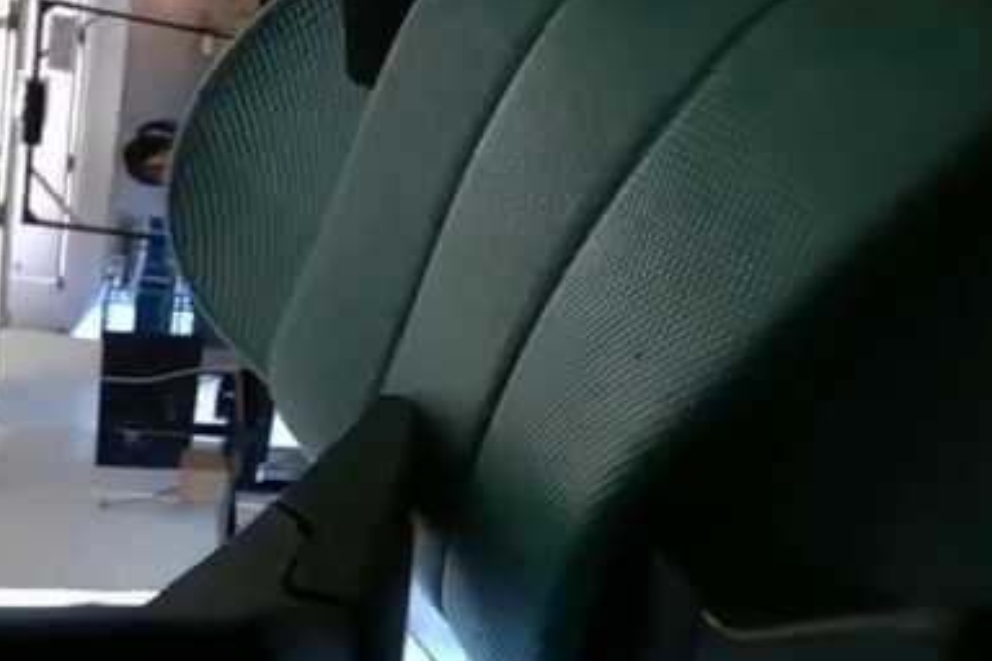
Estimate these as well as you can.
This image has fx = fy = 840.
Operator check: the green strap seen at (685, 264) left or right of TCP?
Right
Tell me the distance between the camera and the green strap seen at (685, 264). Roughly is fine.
8 centimetres
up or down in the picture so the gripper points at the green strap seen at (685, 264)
Up
